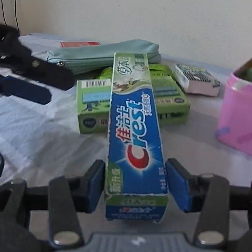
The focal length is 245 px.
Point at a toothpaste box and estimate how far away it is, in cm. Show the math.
Pixel: (136, 126)
Endpoints: (108, 136), (161, 138)
Size in the image = √((161 − 108)² + (138 − 136)²) = 53 px
Actual size ≈ 3.2 cm
Depth = focal length × actual size / size in the image = 245 × 3.2 / 53 = 14.8 cm
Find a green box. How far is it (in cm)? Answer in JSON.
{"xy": [92, 112], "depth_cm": 24.8}
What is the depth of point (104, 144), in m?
0.241
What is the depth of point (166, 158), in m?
0.224
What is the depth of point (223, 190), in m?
0.085
